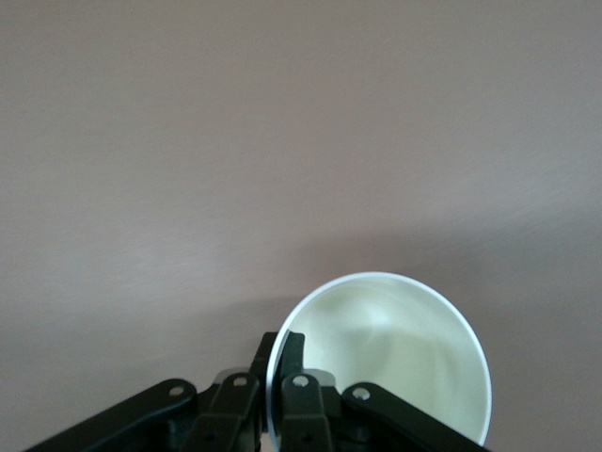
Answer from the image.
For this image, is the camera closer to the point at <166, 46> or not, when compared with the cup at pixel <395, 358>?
No
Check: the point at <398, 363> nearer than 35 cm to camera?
Yes
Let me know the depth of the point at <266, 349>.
14.4 cm
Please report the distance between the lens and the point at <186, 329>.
22.1 cm
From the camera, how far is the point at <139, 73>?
23.5 cm
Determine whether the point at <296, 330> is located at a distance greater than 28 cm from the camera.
No
